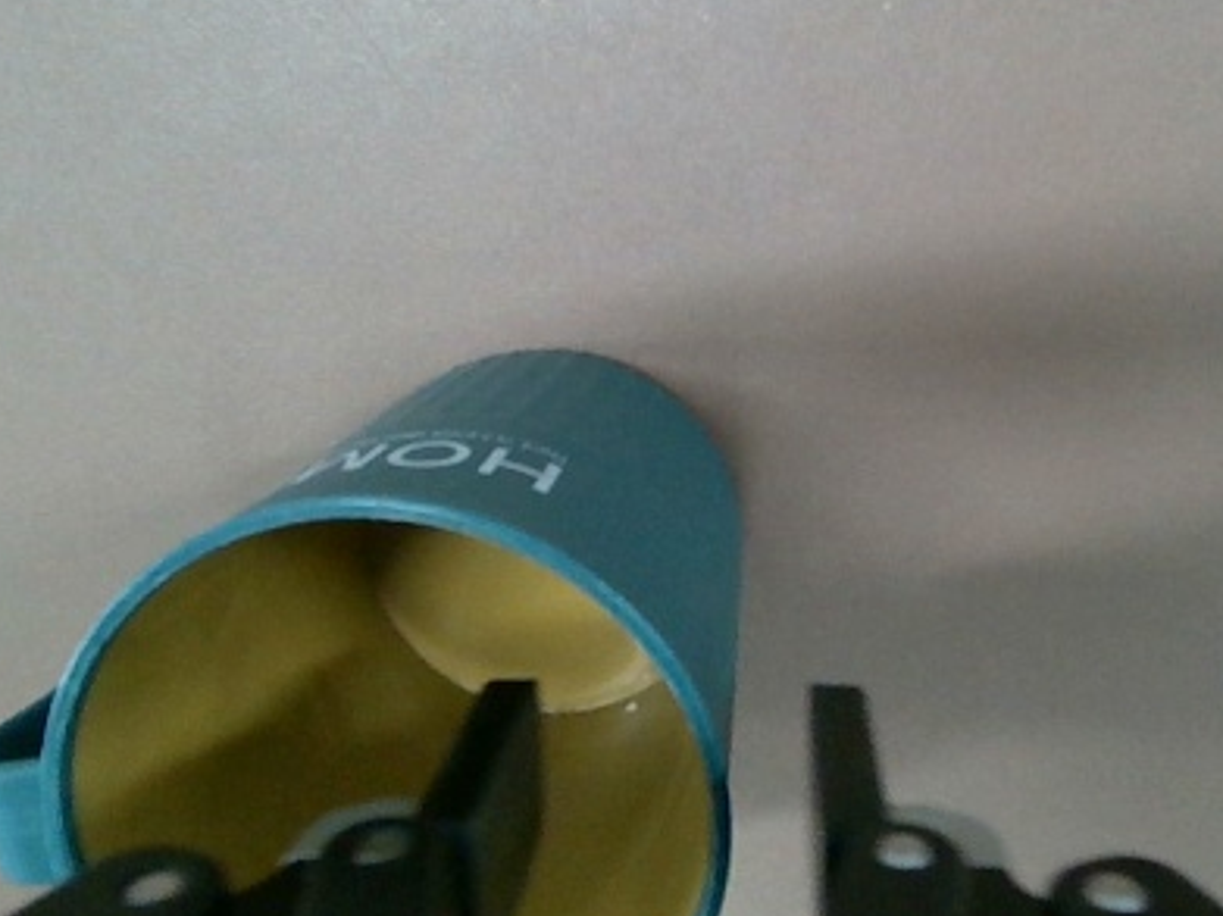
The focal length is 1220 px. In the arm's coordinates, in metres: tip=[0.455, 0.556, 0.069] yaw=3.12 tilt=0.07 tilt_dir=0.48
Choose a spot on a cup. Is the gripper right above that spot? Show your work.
Cup: pixel (573, 483)
Where the gripper would land: (723, 559)
Gap right in the image ≈ -0.015 m
Gap up in the image ≈ 0.036 m
Image right, in the arm's axes = (cos(yaw), sin(yaw)) = (cos(3.12), sin(3.12)) = (-1.000, 0.022)
Image up, in the arm's axes = (-sin(yaw), cos(yaw)) = (-0.022, -1.000)
Move = gap right · image right + gap up · image up = -0.015 · (-1.000, 0.022) + 0.036 · (-0.022, -1.000) = (0.014, -0.036) m
New position = tip + move = (0.455, 0.556) + (0.014, -0.036) = (0.469, 0.520) m
Length of the move = √(0.014² + (-0.036)²) = 0.039 m
Lined up (within 0.02 m)? 0.039 ≥ 0.02, so no
